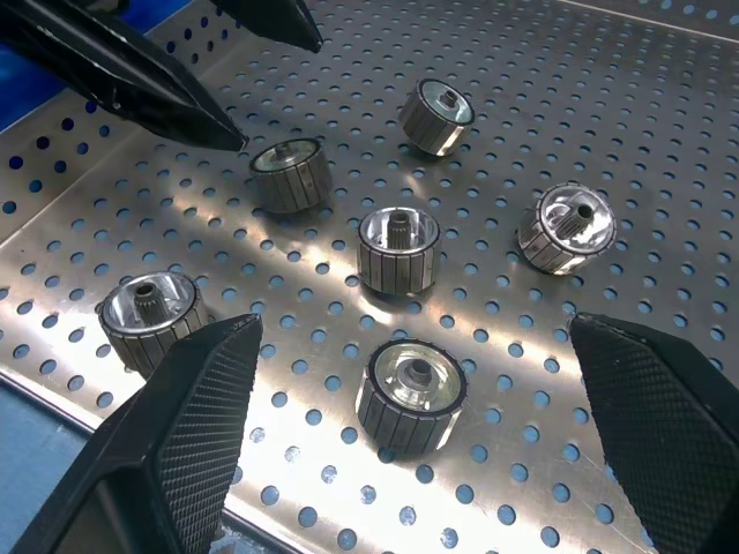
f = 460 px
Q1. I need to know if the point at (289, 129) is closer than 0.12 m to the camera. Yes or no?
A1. No.

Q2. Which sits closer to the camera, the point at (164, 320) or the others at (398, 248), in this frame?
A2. The point at (164, 320).

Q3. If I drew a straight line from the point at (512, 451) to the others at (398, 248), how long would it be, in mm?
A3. 93 mm.

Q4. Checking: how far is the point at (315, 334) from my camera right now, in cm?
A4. 20.2 cm.

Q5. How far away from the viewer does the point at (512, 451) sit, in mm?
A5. 176 mm.

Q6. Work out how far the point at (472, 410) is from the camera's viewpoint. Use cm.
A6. 18.4 cm.

